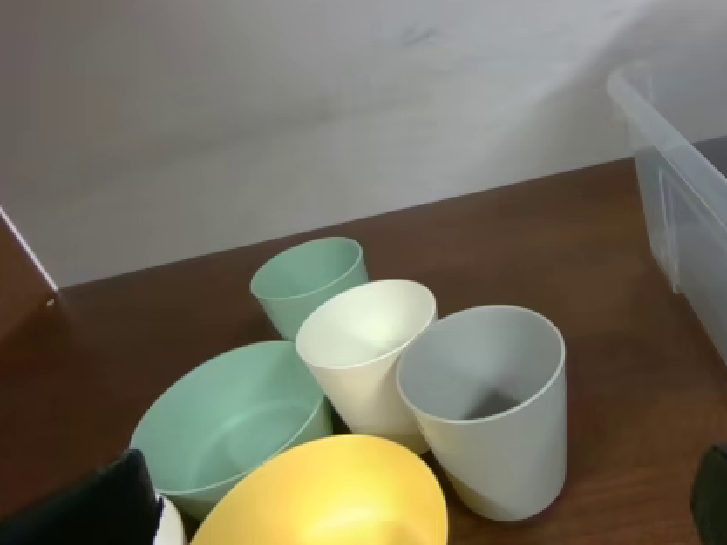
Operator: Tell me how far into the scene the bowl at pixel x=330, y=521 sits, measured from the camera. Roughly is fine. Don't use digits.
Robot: twenty-nine centimetres
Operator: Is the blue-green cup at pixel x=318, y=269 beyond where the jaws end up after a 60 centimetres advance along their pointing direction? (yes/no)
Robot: no
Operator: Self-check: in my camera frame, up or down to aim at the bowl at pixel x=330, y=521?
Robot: down
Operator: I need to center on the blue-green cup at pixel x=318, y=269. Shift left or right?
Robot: left
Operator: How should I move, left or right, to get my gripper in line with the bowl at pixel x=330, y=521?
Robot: left
